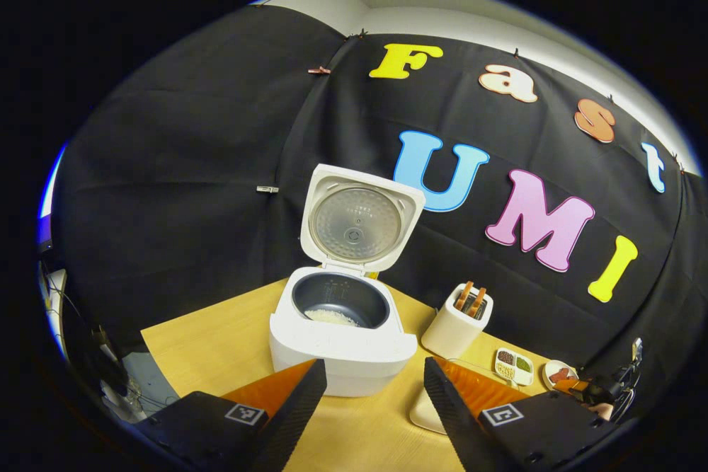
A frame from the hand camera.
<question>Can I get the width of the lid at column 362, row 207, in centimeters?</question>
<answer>approximately 23.4 centimeters</answer>
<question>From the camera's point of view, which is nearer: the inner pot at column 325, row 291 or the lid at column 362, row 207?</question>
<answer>the lid</answer>
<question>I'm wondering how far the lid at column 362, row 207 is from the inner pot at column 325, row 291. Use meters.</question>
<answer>approximately 0.244 meters</answer>
